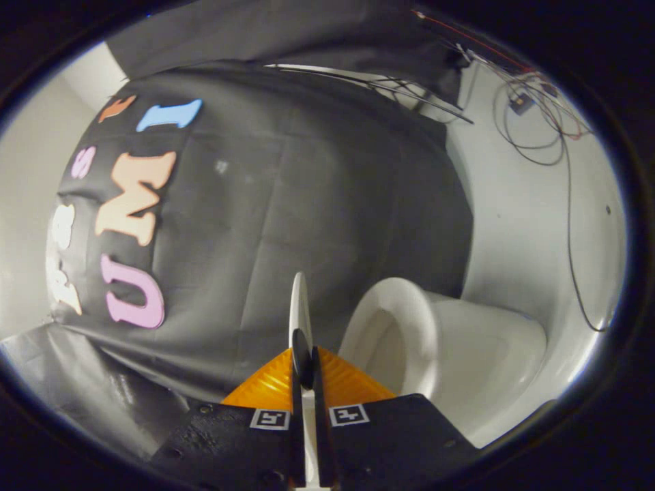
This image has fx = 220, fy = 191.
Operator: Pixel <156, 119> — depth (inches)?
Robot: approximately 18.6 inches
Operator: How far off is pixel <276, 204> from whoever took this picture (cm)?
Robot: approximately 53.1 centimetres
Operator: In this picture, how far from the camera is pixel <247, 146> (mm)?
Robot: approximately 516 millimetres
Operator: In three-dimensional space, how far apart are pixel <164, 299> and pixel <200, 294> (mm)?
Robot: approximately 162 millimetres
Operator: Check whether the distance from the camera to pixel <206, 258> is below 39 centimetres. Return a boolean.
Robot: false
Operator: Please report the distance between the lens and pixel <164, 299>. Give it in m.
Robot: approximately 0.534 metres
